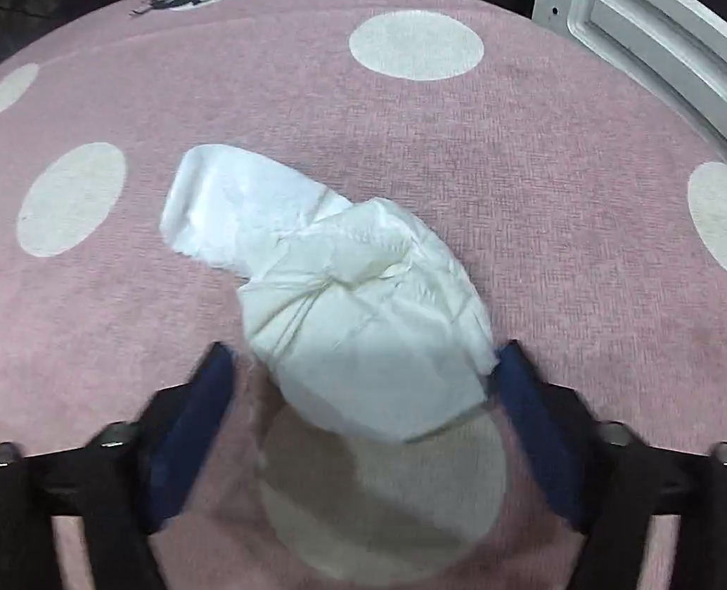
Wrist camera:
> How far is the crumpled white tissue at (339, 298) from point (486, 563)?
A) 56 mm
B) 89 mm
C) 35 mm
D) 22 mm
B
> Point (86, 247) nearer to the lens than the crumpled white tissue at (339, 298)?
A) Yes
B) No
B
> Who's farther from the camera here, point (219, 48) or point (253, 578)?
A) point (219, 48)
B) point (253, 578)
A
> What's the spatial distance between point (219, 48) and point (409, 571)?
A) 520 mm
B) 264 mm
B
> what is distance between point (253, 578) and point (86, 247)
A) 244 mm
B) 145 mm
B
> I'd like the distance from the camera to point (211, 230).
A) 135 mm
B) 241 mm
A
